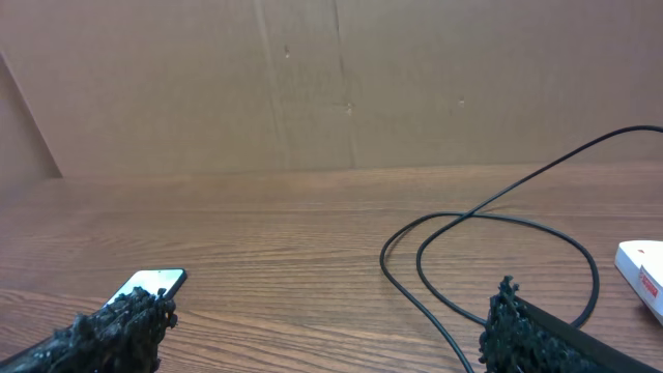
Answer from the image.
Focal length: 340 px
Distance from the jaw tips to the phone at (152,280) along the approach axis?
25.7 centimetres.
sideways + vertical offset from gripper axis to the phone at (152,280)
Left: 22.2 centimetres, down: 21.1 centimetres.
